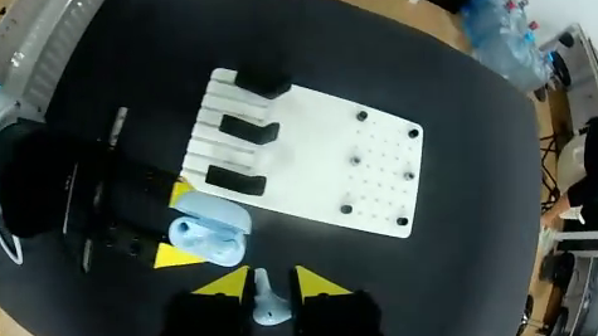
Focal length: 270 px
[request] Can I get the width of the white pegboard located at column 332, row 160?
1. 26.1 centimeters
2. 15.6 centimeters
[reply] 2. 15.6 centimeters
[request] Depth reading at the white pegboard located at column 332, row 160?
1. 65.5 centimeters
2. 31.8 centimeters
[reply] 2. 31.8 centimeters
